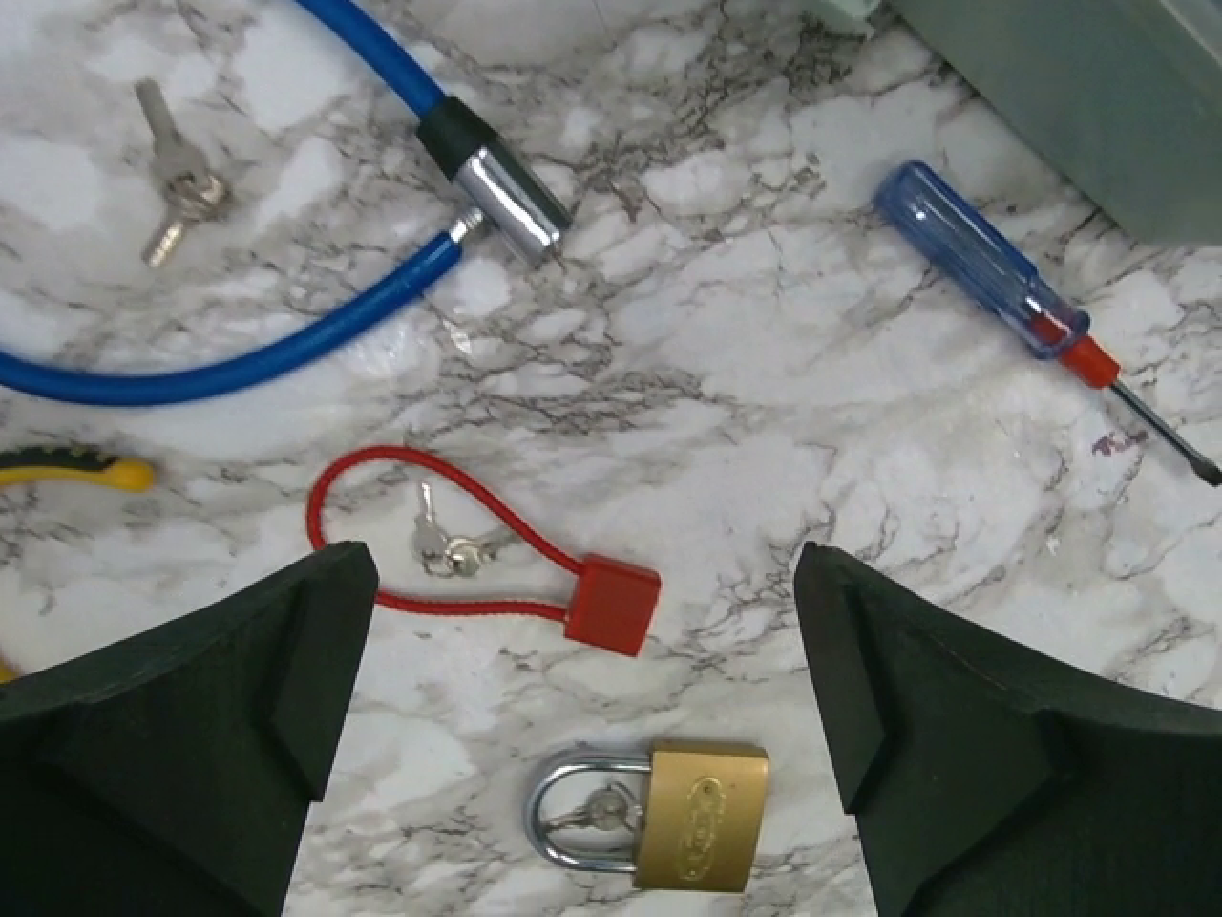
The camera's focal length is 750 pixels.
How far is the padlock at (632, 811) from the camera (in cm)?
32.1
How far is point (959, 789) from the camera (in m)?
0.082
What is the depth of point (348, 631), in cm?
13.6
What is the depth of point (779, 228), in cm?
28.8
